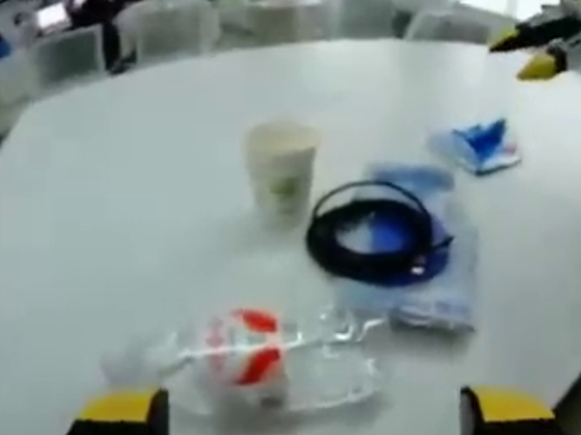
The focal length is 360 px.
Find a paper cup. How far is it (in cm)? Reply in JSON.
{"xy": [281, 165], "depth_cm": 30.2}
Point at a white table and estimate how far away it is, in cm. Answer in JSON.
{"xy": [92, 196], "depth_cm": 38.9}
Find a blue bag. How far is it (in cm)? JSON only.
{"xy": [444, 265], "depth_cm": 29.4}
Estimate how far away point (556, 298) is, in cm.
27.3
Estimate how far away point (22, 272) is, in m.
0.285
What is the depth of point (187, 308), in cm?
26.7
